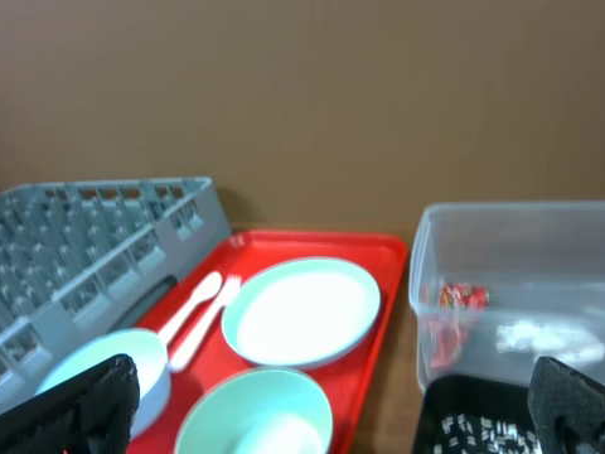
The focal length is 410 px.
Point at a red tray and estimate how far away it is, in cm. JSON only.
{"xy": [255, 250], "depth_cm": 63.9}
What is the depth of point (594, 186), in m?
0.542
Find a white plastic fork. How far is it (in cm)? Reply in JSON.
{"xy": [179, 361], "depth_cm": 44.3}
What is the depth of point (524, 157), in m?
0.549
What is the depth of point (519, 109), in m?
0.522
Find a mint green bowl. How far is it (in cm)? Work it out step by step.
Pixel: (264, 415)
Edge pixels: (190, 411), (330, 411)
Size in pixels = 330 - 190 = 140 px
Physical size ≈ 11.3 cm
Distance = focal length * physical size / size in pixels = 410 * 11.3 / 140 = 33.1 cm
